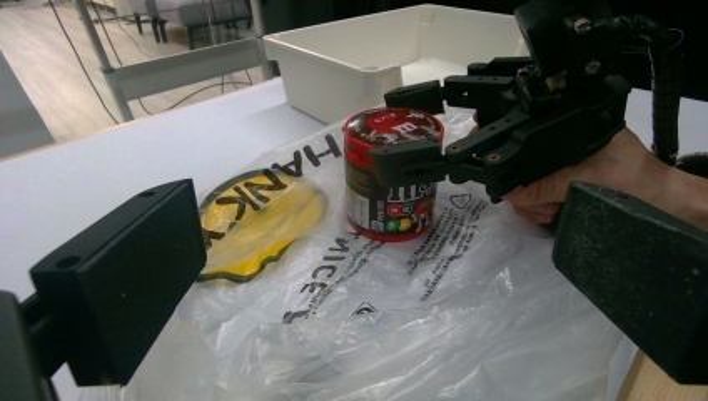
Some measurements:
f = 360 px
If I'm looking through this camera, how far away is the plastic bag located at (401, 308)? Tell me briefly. Depth: 7.9 inches.
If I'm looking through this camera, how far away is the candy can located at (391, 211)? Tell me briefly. Depth: 9.3 inches.
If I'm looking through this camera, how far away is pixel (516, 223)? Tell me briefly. Depth: 10.3 inches.
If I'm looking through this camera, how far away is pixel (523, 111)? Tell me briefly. Depth: 7.7 inches.
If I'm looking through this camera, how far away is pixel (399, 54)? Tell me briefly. Depth: 22.1 inches.
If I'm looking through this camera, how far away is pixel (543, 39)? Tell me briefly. Depth: 6.8 inches.
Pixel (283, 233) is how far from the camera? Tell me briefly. 10.2 inches or so.
